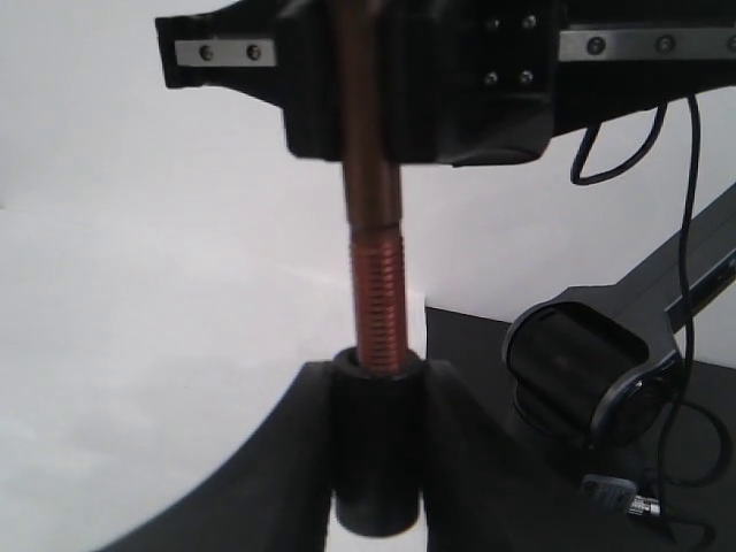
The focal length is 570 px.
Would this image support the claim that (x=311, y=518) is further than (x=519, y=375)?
No

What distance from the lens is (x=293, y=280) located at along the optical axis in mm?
723

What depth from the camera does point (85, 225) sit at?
75.0 centimetres

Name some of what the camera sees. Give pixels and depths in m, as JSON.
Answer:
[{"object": "sleeve", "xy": [374, 461], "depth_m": 0.104}]

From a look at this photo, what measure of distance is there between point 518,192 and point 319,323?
0.914ft

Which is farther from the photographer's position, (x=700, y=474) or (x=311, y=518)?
(x=700, y=474)

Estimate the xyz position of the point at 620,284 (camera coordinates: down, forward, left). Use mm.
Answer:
(23, 391, -172)

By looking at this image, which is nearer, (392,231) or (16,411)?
(392,231)

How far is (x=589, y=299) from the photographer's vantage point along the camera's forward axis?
395 mm

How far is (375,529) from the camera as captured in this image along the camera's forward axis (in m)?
0.108

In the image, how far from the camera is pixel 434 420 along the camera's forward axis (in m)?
0.096

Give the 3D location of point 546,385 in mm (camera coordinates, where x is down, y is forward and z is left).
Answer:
(90, 383, -119)

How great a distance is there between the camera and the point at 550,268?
0.705 meters

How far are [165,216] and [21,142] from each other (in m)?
0.193

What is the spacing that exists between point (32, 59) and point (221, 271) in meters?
0.326

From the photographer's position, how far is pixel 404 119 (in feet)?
0.266

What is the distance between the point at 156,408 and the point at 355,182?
0.443 metres

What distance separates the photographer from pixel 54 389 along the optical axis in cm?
47.4
